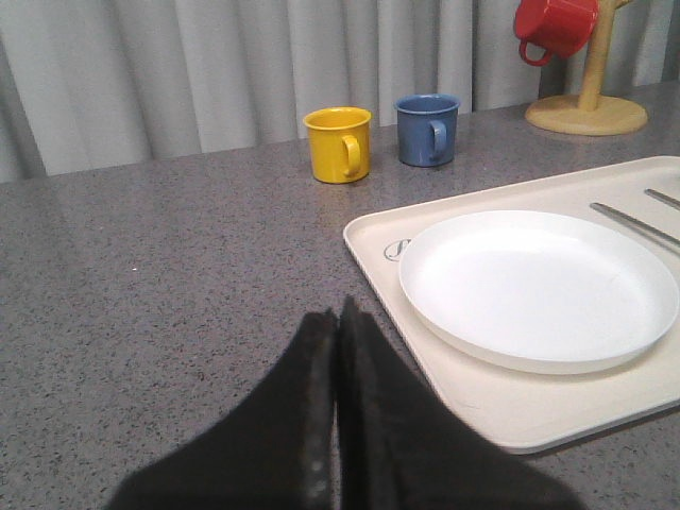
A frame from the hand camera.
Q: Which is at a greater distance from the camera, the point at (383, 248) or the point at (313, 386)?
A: The point at (383, 248), by depth.
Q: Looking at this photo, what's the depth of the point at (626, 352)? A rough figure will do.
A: 31 cm from the camera.
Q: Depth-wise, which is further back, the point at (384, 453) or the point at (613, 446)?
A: The point at (613, 446) is further.
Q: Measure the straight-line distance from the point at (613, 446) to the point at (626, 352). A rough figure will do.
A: Estimated: 6 cm.
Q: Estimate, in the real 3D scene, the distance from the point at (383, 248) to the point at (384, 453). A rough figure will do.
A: 40 cm or so.
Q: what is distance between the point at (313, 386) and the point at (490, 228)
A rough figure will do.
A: Just about 40 cm.
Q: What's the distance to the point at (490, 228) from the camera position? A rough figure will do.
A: Its depth is about 46 cm.
